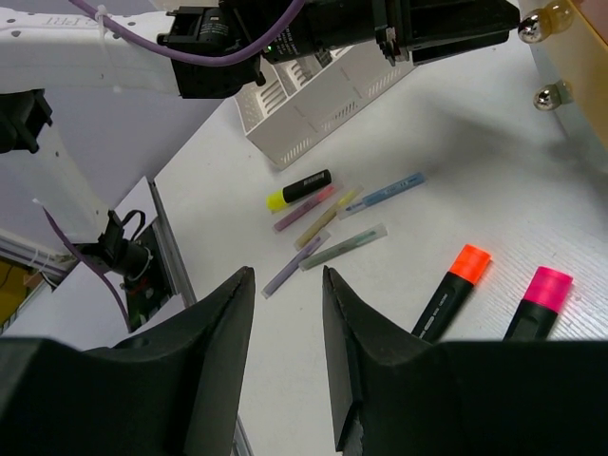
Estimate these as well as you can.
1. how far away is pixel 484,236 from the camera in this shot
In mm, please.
I'd estimate 361 millimeters.
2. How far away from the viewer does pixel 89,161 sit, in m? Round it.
I'd say 0.84 meters.
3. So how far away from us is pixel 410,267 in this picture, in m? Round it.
0.39 meters, roughly.
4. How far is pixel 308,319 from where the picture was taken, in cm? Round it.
Estimated at 44 centimeters.
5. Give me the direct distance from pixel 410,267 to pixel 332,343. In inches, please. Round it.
approx 12 inches
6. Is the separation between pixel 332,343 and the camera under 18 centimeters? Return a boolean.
true
